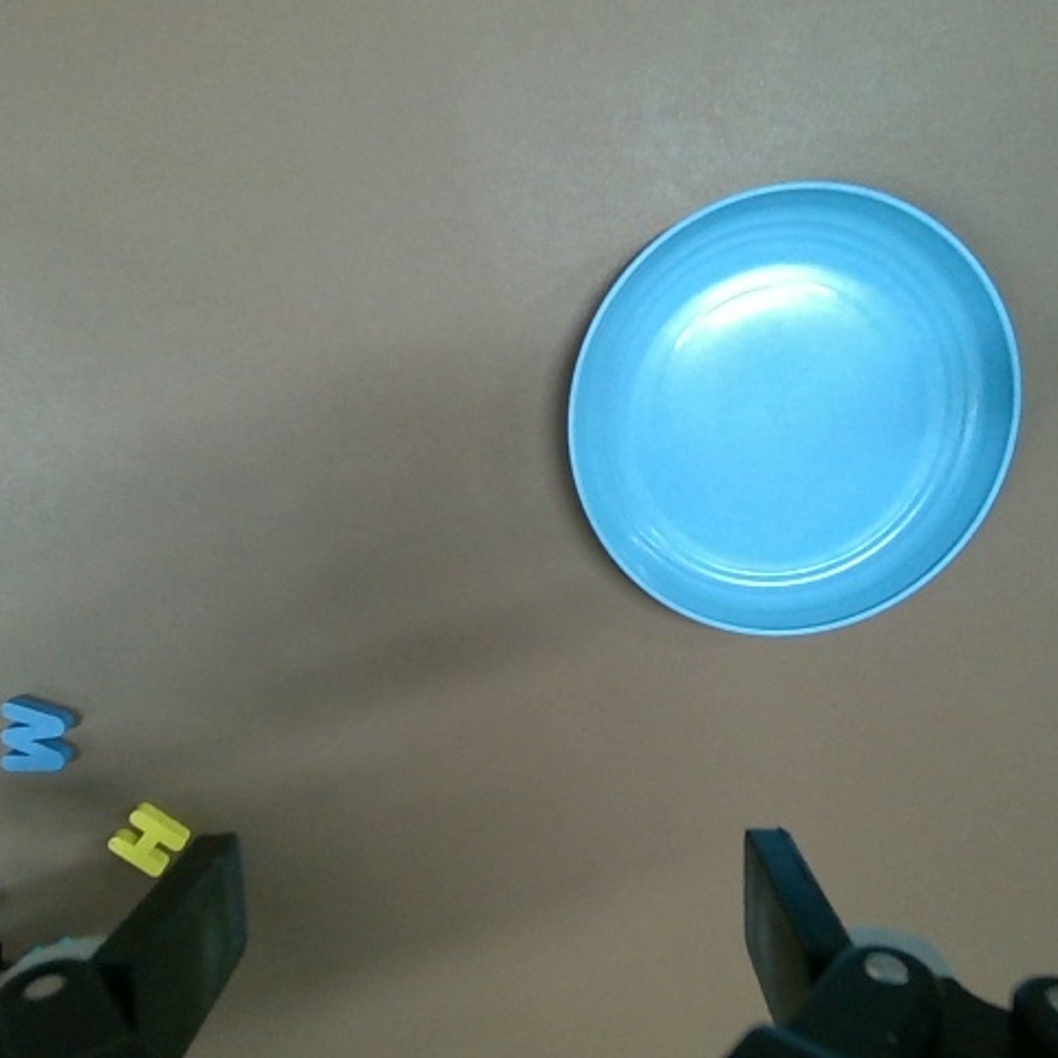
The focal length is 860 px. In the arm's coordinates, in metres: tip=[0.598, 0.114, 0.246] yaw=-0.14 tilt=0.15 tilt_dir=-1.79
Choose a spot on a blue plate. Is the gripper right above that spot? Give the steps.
Blue plate: at (799, 384)
Where the gripper would land: (529, 522)
Error right in the image ≈ 0.122 m
Error up in the image ≈ 0.065 m
Image right, in the arm's axes = (cos(yaw), sin(yaw)) = (cos(-0.14), sin(-0.14)) = (0.990, -0.140)
Image up, in the arm's axes = (-sin(yaw), cos(yaw)) = (0.140, 0.990)
Move = error right × image right + error up × image up = 0.122 × (0.990, -0.140) + 0.065 × (0.140, 0.990) = (0.130, 0.047) m
Target = tip + move = (0.598, 0.114) + (0.130, 0.047) = (0.728, 0.161) m
Length of the move = √(0.130² + 0.047²) = 0.138 m
Lined up (within 0.02 m)? 0.138 ≥ 0.02, so no
